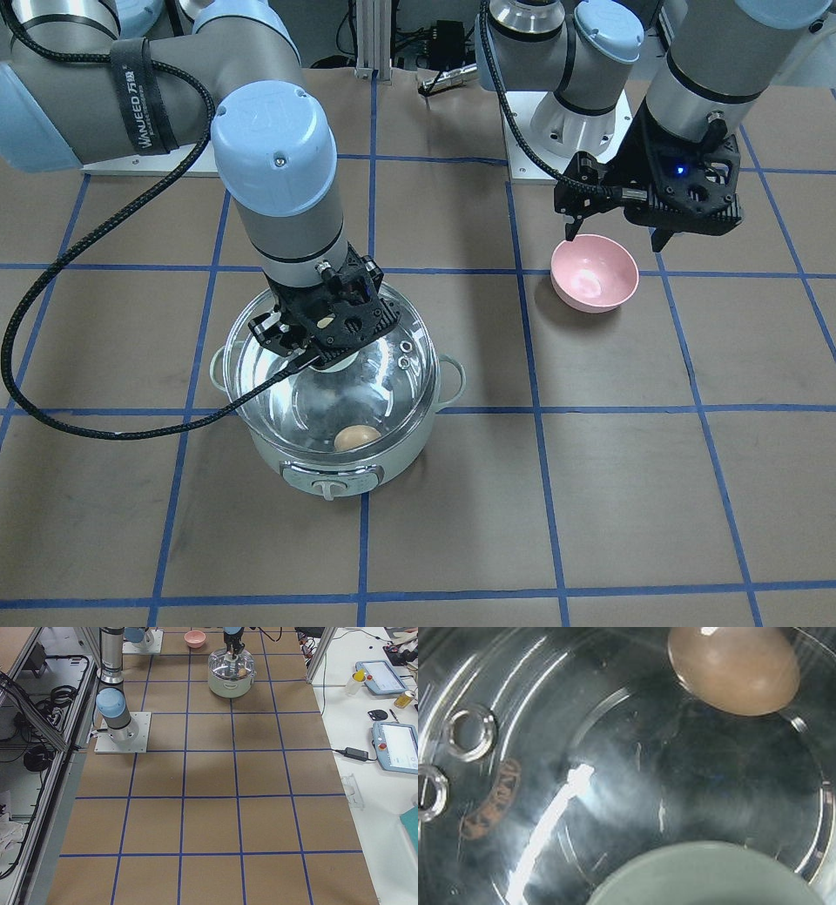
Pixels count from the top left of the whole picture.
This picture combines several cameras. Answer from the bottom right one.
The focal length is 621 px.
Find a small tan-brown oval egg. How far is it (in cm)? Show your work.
Position in the image: (734, 656)
Edge pixels: (672, 628), (795, 690)
Span in pixels = √((795 - 672)² + (690 - 628)²) = 138 px
True span ≈ 5.0 cm
Depth = focal length × true span / span in pixels = 621 × 5.0 / 138 = 22.5 cm
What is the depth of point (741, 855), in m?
0.159
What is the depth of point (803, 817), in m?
0.249
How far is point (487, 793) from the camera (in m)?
0.211
